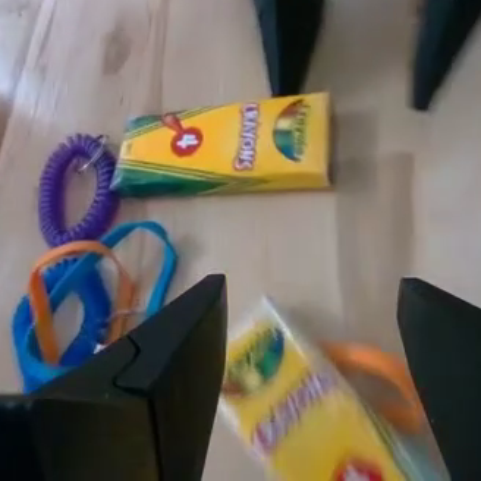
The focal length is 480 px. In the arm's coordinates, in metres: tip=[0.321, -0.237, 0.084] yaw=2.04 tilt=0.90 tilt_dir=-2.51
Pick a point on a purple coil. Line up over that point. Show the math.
Purple coil: at (82, 145)
Spot straight below the gripper: (330, 359)
Gap right in the image ≈ -0.115 m
Gap up in the image ≈ 0.110 m
Image right, in the arm's axes = (cos(yaw), sin(yaw)) = (cos(2.04), sin(2.04)) = (-0.452, 0.892)
Image up, in the arm's axes = (-sin(yaw), cos(yaw)) = (-0.892, -0.452)
Move = gap right × image right + gap up × image up = -0.115 × (-0.452, 0.892) + 0.110 × (-0.892, -0.452) = (-0.046, -0.152) m
Target = tip + move = (0.321, -0.237) + (-0.046, -0.152) = (0.275, -0.389) m
Distance to move = √((-0.046)² + (-0.152)²) = 0.159 m
Lined up before moving (within 0.02 m)? 0.159 ≥ 0.02, so no
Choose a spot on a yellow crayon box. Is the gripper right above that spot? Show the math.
Yellow crayon box: at (250, 145)
Spot straight below the gripper: (330, 359)
Gap right in the image ≈ -0.027 m
Gap up in the image ≈ 0.088 m
Image right, in the arm's axes = (cos(yaw), sin(yaw)) = (cos(2.04), sin(2.04)) = (-0.452, 0.892)
Image up, in the arm's axes = (-sin(yaw), cos(yaw)) = (-0.892, -0.452)
Move = gap right × image right + gap up × image up = -0.027 × (-0.452, 0.892) + 0.088 × (-0.892, -0.452) = (-0.066, -0.064) m
Target = tip + move = (0.321, -0.237) + (-0.066, -0.064) = (0.255, -0.301) m
Distance to move = √((-0.066)² + (-0.064)²) = 0.092 m
Lined up (within 0.02 m)? 0.092 ≥ 0.02, so no
